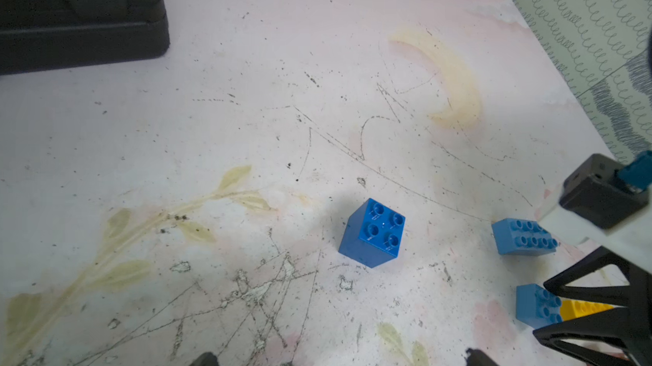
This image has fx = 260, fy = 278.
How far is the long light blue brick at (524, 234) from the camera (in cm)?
25.3
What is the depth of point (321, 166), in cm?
22.5
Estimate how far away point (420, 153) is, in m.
0.277
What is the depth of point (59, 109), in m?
0.166
